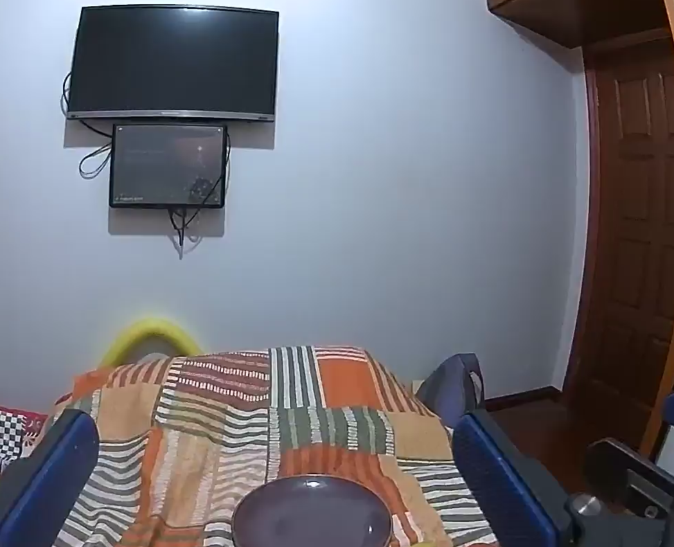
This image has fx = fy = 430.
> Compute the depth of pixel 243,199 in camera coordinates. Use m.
1.472
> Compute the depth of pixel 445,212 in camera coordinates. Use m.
1.777
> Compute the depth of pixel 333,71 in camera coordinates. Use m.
1.518
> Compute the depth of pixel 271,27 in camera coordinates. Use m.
1.338
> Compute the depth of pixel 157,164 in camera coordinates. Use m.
1.273
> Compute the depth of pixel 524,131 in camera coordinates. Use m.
1.886
